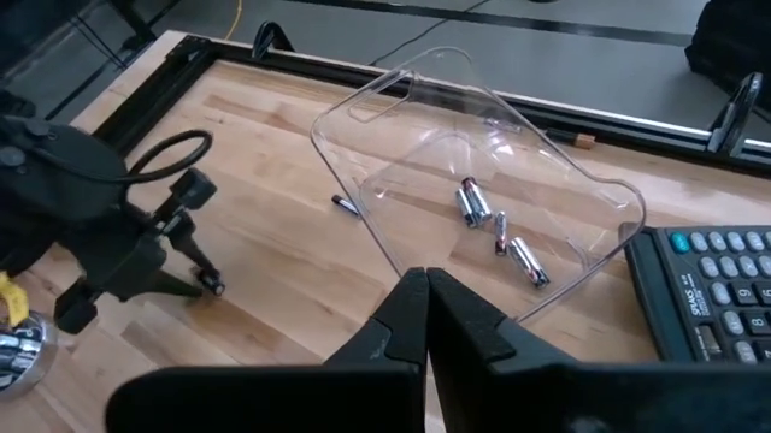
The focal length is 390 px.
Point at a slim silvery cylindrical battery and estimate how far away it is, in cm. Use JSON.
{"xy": [521, 253], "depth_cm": 37.1}
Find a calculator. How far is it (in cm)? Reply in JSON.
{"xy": [700, 266], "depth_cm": 30.9}
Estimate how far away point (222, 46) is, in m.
0.673
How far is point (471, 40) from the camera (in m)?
1.982
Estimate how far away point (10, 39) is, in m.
2.698
